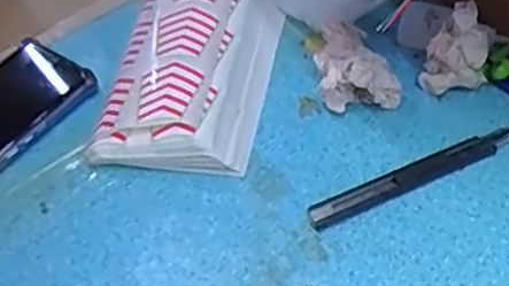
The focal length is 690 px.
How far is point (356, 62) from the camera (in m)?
0.451
